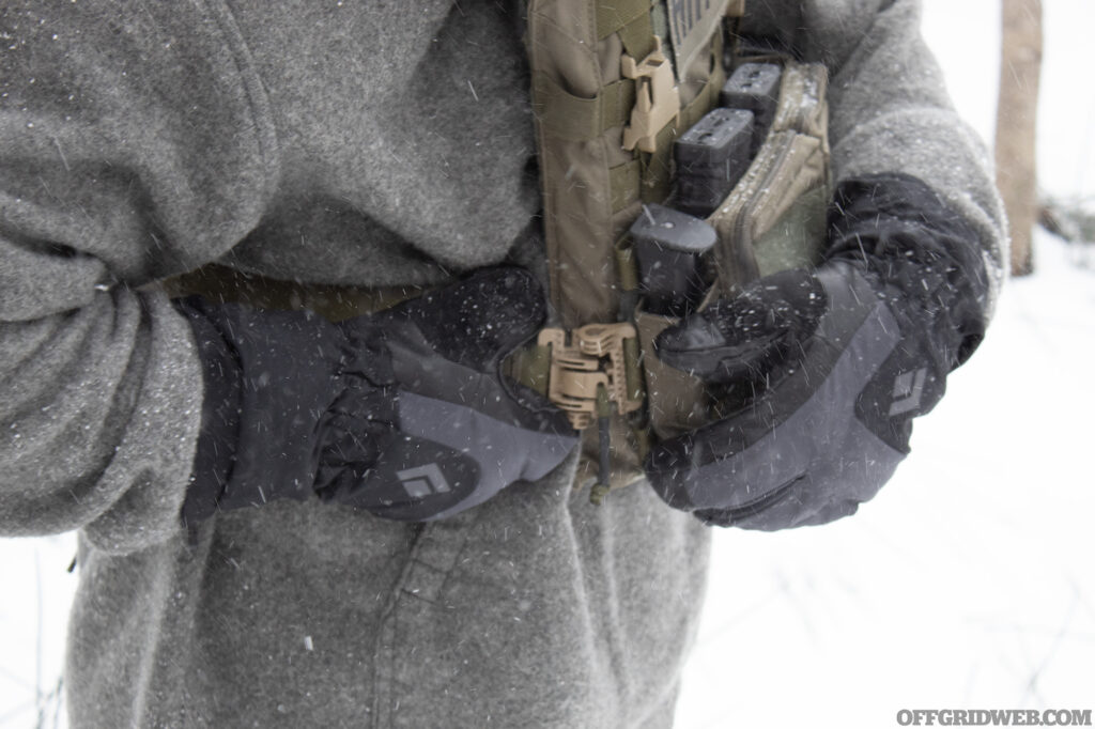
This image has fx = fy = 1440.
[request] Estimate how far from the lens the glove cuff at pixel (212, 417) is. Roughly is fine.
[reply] Approx. 81cm.
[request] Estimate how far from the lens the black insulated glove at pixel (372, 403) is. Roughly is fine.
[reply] Approx. 86cm.
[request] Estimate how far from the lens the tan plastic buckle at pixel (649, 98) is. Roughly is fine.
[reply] Approx. 93cm.
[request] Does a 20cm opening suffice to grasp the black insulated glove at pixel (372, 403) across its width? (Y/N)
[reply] Y.
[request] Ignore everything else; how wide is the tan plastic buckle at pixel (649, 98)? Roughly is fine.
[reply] Approx. 3cm.
